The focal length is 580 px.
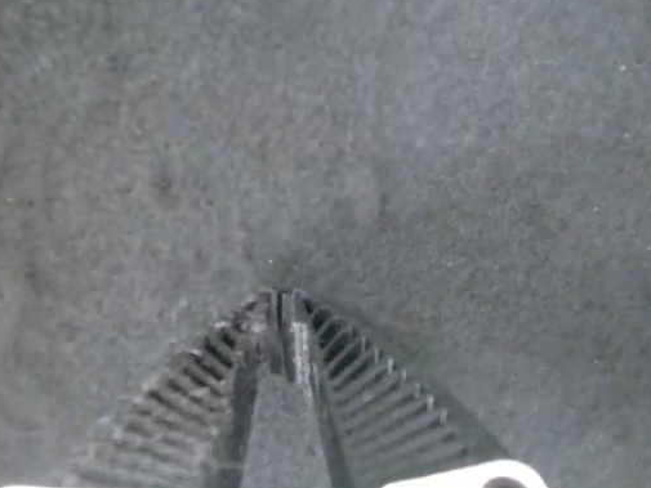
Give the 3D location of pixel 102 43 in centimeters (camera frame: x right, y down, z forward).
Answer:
(-4.1, -3.7, 10.8)

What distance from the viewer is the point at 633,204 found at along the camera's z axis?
0.120 metres

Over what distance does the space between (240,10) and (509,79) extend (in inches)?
2.07

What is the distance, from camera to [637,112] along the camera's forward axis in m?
0.115

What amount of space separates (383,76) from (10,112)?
0.071 m

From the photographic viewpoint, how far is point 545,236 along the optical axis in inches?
4.78

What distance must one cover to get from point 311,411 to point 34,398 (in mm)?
59

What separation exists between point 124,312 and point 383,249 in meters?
0.055

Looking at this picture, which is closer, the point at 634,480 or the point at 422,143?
the point at 422,143

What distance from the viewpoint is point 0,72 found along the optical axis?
0.355 ft

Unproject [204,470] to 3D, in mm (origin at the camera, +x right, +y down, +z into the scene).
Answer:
(-17, 31, 82)

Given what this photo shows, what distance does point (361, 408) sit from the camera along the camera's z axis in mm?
93

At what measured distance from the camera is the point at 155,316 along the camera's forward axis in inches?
4.82

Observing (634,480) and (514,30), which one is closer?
(514,30)

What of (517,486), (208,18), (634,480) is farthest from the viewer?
(634,480)

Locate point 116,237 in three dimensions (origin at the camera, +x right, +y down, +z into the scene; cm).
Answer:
(-4.2, -0.1, 11.7)

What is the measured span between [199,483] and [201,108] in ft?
0.218

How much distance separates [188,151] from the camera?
0.372 feet

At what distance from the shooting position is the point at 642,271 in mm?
124

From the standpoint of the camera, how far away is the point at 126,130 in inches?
4.41

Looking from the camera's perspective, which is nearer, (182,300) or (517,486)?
(517,486)

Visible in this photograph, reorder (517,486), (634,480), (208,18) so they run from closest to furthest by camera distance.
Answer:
(517,486) < (208,18) < (634,480)
